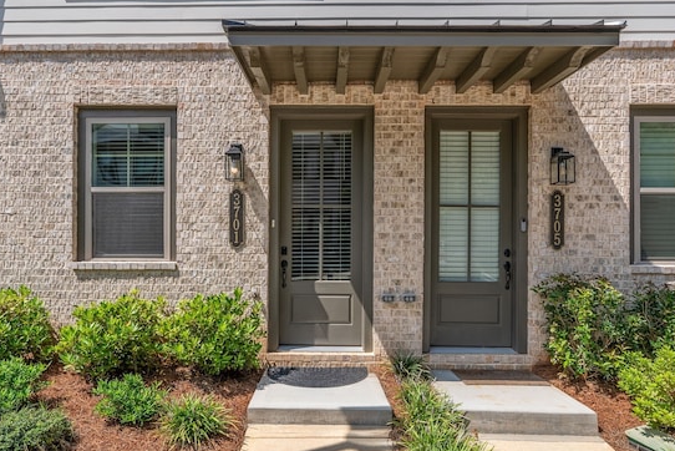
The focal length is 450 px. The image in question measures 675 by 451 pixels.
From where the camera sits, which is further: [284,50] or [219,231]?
[219,231]

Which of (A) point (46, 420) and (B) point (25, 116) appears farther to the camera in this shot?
(B) point (25, 116)

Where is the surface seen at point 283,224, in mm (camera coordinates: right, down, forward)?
(-578, -7, 4758)

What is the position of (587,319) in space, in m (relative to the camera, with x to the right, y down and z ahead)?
(2.23, 0.84, 4.15)

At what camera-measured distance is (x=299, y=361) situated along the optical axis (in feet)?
15.0

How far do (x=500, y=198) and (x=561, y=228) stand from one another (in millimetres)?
651

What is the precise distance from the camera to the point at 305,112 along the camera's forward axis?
184 inches

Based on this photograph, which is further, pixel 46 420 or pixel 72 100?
pixel 72 100

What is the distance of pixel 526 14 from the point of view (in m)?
4.71

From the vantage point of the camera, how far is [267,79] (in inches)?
168

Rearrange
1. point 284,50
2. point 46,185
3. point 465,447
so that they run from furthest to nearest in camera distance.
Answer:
point 46,185, point 284,50, point 465,447

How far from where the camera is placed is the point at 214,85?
4.58m

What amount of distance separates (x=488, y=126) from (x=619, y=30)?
145 cm

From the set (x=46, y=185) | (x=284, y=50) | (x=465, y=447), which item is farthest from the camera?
(x=46, y=185)

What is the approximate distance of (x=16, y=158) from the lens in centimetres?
454

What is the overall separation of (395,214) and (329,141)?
105 cm

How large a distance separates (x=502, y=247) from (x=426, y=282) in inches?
35.3

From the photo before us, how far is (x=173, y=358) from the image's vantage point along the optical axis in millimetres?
4087

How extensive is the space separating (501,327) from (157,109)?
4251mm

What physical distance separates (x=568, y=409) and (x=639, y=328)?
118cm

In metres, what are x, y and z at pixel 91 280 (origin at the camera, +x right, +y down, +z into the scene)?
(-2.54, 0.57, 4.53)

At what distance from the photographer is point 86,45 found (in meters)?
4.55

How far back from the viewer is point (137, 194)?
4.66 metres
